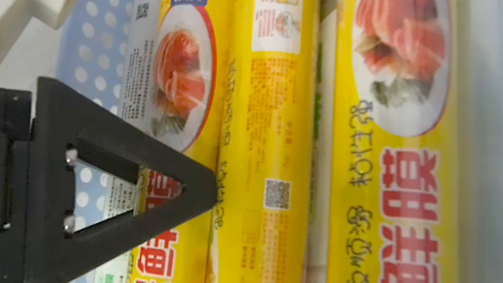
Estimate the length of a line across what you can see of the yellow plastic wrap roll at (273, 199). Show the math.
True size ≈ 3.6 cm
Opposite edges: (220, 195), (308, 203)
Apparent size = √((308 − 220)² + (203 − 195)²) = 88 px
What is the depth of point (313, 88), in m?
0.190
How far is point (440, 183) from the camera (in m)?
0.137
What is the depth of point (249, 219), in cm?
17.5
